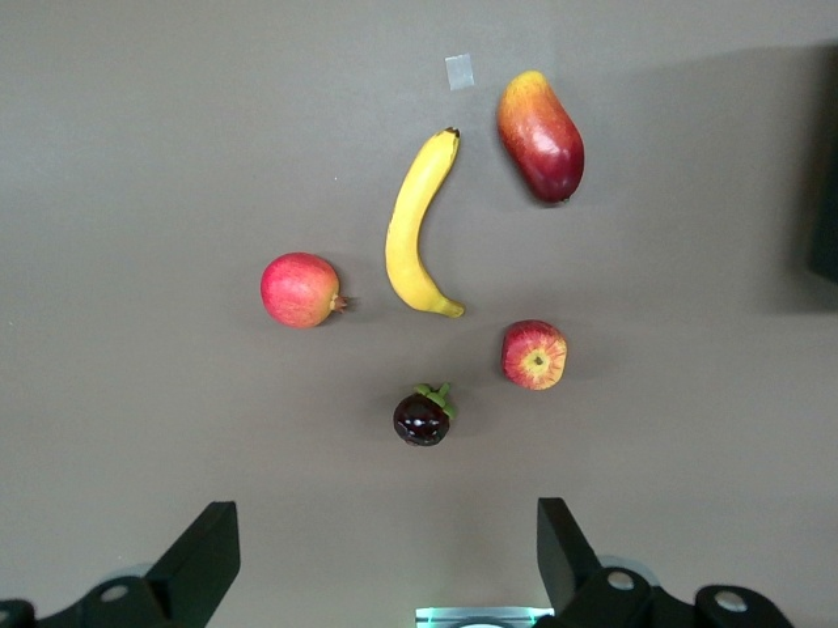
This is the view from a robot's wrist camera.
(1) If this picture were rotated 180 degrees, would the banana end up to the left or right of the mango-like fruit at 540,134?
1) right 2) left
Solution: 1) right
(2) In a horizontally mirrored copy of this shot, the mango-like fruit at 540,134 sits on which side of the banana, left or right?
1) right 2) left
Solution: 2) left
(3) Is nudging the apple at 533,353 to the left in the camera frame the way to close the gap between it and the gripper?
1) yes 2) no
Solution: 1) yes
